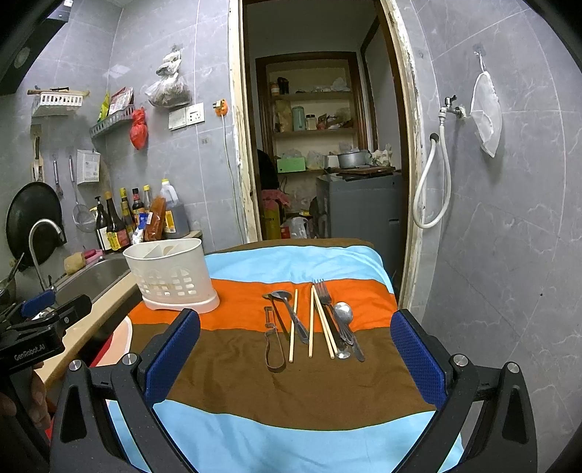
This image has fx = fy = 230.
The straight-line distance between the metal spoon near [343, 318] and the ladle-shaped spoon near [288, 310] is 9.7 centimeters.
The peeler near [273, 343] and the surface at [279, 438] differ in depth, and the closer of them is the surface at [279, 438].
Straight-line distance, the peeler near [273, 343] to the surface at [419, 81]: 105.3 centimeters.
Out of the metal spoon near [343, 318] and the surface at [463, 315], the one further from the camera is the surface at [463, 315].
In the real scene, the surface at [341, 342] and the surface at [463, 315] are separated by 72.1 centimeters, point to point.
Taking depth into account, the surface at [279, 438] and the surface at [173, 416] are 12.7 centimeters apart.
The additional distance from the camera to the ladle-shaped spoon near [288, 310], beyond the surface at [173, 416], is 20.9 centimeters.
